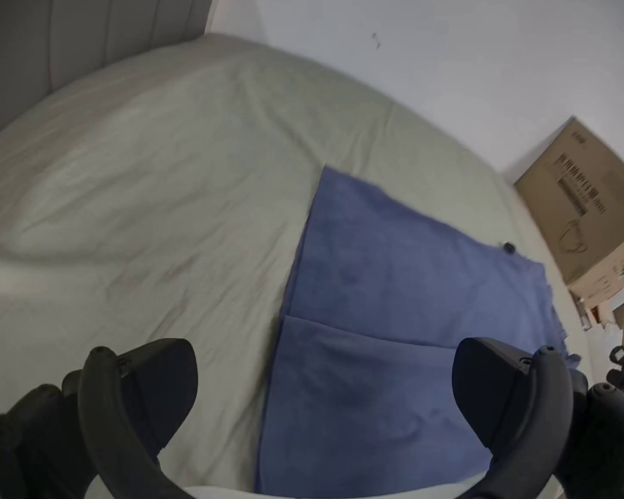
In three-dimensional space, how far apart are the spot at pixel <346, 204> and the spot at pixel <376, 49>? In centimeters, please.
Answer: 73.3cm
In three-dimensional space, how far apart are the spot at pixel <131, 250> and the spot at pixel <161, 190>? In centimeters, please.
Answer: 7.0cm
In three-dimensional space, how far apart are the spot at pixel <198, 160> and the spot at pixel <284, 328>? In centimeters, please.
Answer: 19.9cm
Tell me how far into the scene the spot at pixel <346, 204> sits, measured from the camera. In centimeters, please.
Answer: The camera is 29.3cm from the spot at pixel <346, 204>.
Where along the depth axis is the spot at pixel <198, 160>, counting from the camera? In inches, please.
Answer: 9.6in from the camera.
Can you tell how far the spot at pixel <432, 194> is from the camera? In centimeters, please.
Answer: It's roughly 40.8cm from the lens.
